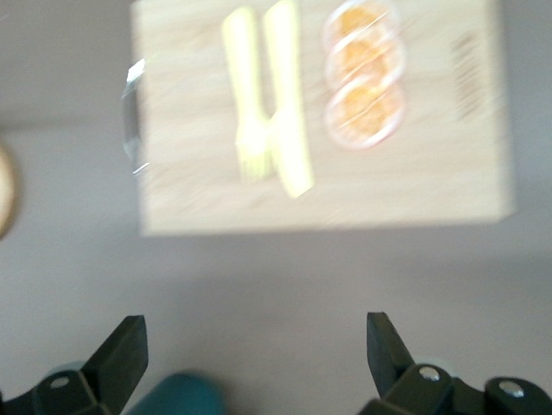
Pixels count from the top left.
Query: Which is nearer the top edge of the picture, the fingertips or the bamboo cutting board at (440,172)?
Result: The bamboo cutting board at (440,172) is closer to the top edge than the fingertips.
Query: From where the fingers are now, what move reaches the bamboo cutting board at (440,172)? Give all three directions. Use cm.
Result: I can touch the bamboo cutting board at (440,172) with my fingertips by moving 14.8 cm to the right, 5.1 cm up and 16.4 cm forward.
